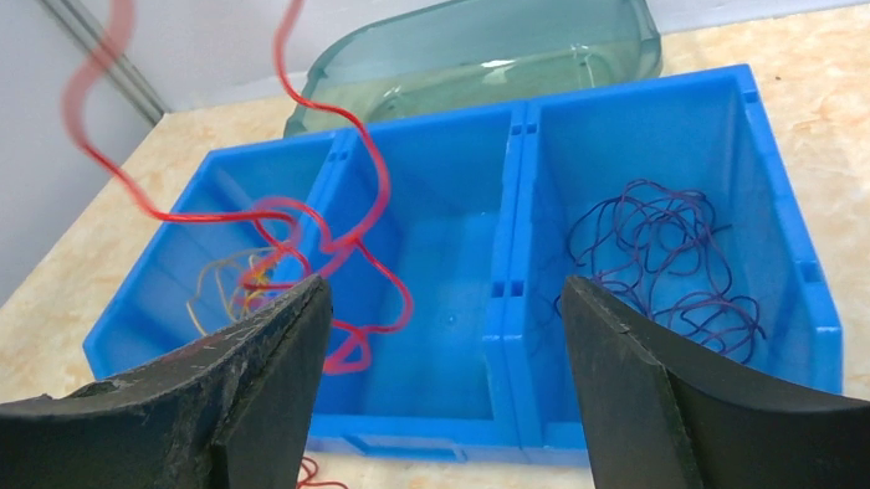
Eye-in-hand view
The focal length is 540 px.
Measured at the fingertips, my distance to the blue bin at pixel (453,245) is 13.0 inches.
